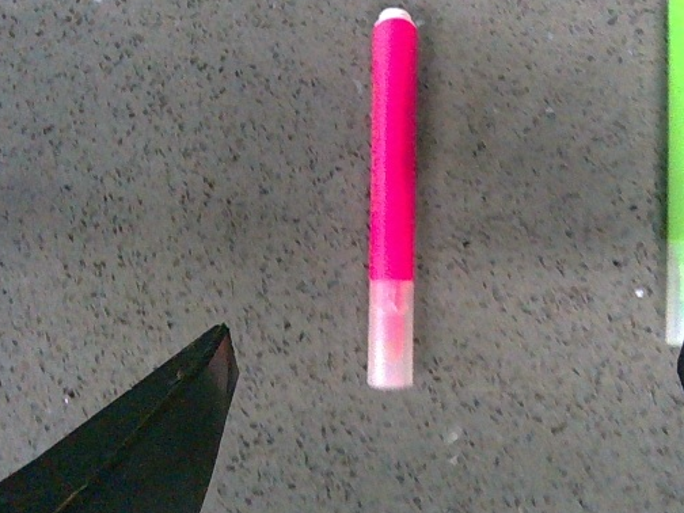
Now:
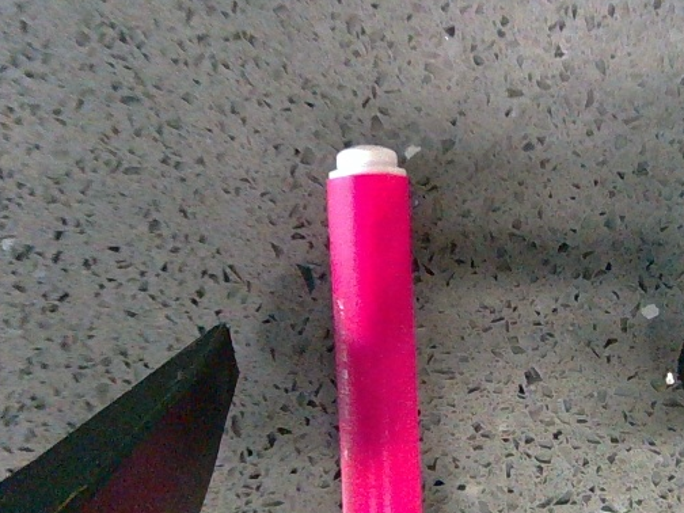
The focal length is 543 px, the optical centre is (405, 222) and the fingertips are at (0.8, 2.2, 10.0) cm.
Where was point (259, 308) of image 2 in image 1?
[330, 101]
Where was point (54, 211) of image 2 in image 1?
[222, 45]
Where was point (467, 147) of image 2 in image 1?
[449, 22]
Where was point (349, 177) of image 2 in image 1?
[385, 21]
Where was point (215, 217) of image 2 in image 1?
[309, 51]
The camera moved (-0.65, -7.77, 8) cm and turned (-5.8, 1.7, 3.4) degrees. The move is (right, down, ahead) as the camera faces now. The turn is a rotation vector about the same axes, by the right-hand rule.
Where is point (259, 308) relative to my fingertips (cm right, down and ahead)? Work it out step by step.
In image 1: (330, 101)
Lens distortion: small
Corrected for the turn = (330, 101) rotated by (5.8, -1.7, -3.4) degrees = (302, 46)
Parallax in y = 46 − 308 = -262 px
Pixels from centre = 46 − 222 = -176 px
Depth = (focal length × move down − pixels from centre × move ahead) ÷ parallax = (543 × (-7.77) − (-176) × 8) ÷ (-262) = (-4219.11 − (-1408)) ÷ (-262) = -2811.11 ÷ (-262) = 10.7 cm
Right of the camera = (x − centre x) × depth ÷ focal length = (259 − 405) × 10.7 ÷ 543 = -2.9 cm
Down from the camera = (y − centre y) × depth ÷ focal length = (308 − 222) × 10.7 ÷ 543 = 1.7 cm
From the fingertips = (right, down, depth) − fingertips = (-2.9, 1.7, 10.7) − (0.8, 2.2, 10.0) = (-3.7, -0.5, 0.7) cm
Between the fingers? maybe
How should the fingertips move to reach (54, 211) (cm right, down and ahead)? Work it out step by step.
In image 1: (222, 45)
Lens distortion: small
Corrected for the turn = (222, 45) rotated by (5.8, -1.7, -3.4) degrees = (184, -8)
Parallax in y = -8 − 211 = -219 px
Pixels from centre = -8 − 222 = -230 px
Depth = (focal length × move down − pixels from centre × move ahead) ÷ parallax = (543 × (-7.77) − (-230) × 8) ÷ (-219) = (-4219.11 − (-1840)) ÷ (-219) = -2379.11 ÷ (-219) = 10.9 cm
Right of the camera = (x − centre x) × depth ÷ focal length = (54 − 405) × 10.9 ÷ 543 = -7.0 cm
Down from the camera = (y − centre y) × depth ÷ focal length = (211 − 222) × 10.9 ÷ 543 = -0.2 cm
From the fingertips = (right, down, depth) − fingertips = (-7.0, -0.2, 10.9) − (0.8, 2.2, 10.0) = (-7.8, -2.4, 0.9) cm
Between the fingers? no
